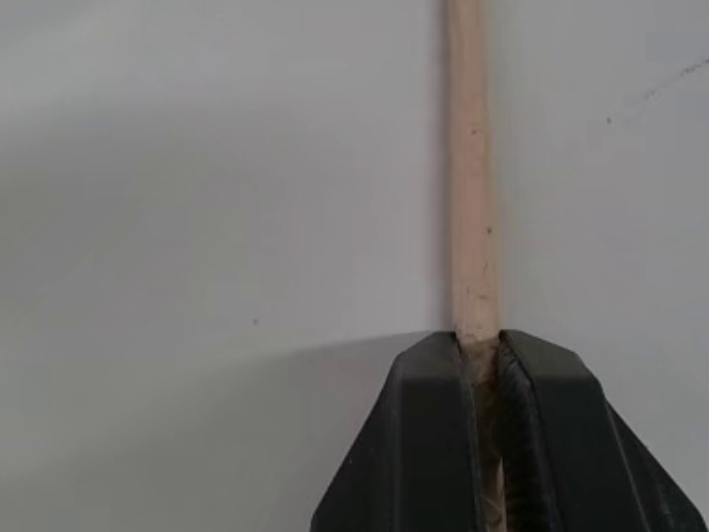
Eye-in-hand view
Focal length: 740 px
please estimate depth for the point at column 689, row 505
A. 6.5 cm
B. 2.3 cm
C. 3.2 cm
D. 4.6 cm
A.
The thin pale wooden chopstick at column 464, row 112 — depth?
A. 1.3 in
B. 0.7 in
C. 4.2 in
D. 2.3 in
C.
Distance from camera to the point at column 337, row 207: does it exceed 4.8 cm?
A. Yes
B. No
A.
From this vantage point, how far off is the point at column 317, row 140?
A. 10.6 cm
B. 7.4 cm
A.
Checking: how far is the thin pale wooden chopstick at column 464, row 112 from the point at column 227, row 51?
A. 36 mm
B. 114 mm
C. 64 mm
A.
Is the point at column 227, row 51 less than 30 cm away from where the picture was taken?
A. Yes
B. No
A.
